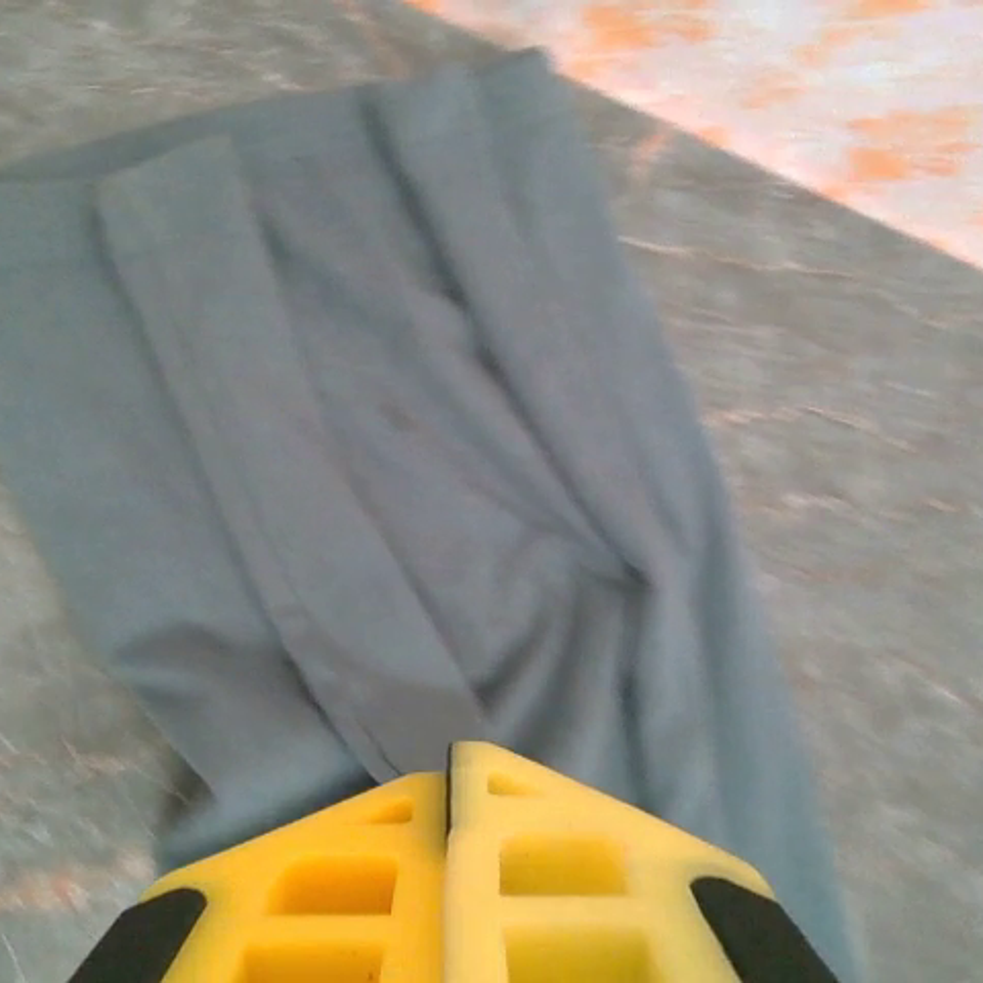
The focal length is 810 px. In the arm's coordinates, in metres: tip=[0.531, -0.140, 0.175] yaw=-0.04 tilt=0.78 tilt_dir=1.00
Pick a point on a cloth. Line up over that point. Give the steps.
Cloth: at (336, 418)
Where the gripper would land: (215, 715)
Gap right in the picture ~ 0.033 m
Gap up in the picture ~ 0.092 m
Picture right, in the arm's axes = (cos(yaw), sin(yaw)) = (cos(-0.04), sin(-0.04)) = (0.999, -0.040)
Picture up, in the arm's axes = (-sin(yaw), cos(yaw)) = (0.040, 0.999)
Move = gap right * picture right + gap up * picture up = 0.033 * (0.999, -0.040) + 0.092 * (0.040, 0.999) = (0.037, 0.091) m
New position = tip + move = (0.531, -0.140) + (0.037, 0.091) = (0.568, -0.049) m
Length of the move = sqrt(0.037**2 + 0.091**2) = 0.098 m
Already lined up (within 0.02 m)? 0.098 >= 0.02, so no
